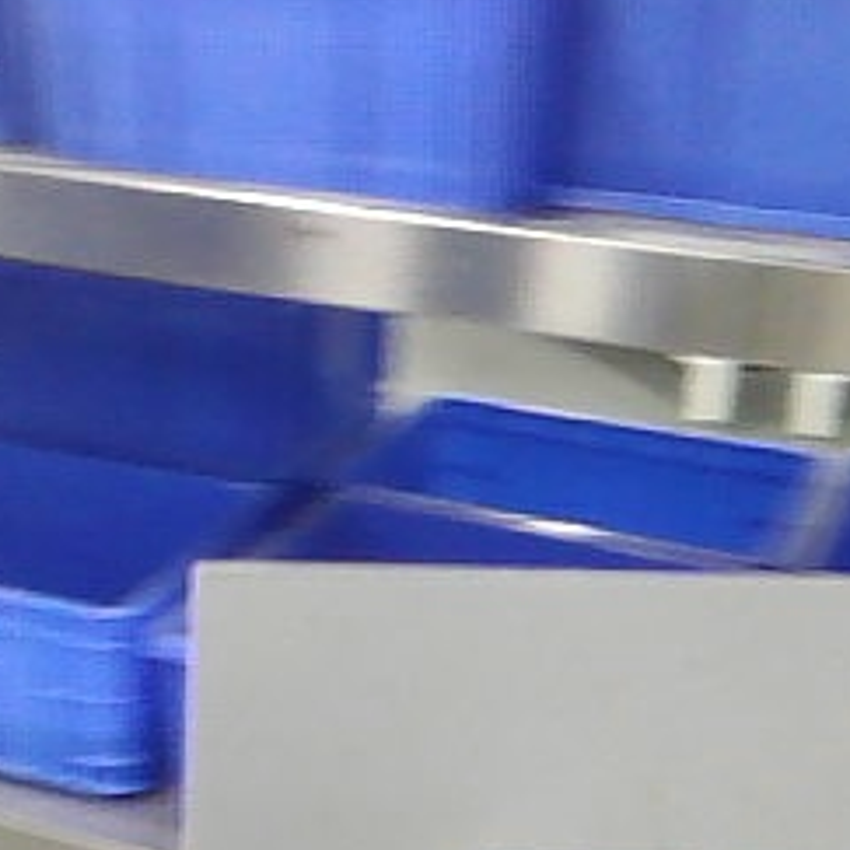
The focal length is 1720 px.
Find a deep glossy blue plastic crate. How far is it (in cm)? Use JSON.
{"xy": [292, 40], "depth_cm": 106.2}
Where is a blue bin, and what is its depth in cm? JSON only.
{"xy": [131, 372], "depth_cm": 160.3}
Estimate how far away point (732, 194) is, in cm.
109.5
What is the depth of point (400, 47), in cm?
103.7
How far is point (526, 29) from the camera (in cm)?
104.0
